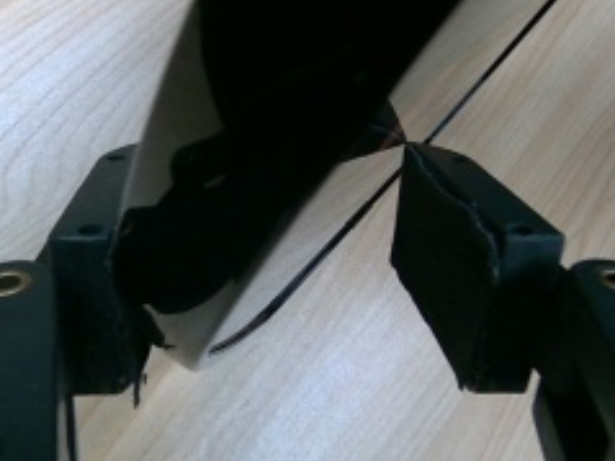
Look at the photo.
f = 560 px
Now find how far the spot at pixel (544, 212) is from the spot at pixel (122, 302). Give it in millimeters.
197
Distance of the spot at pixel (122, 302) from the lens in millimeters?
78
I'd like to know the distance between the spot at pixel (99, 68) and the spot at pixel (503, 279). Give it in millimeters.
154
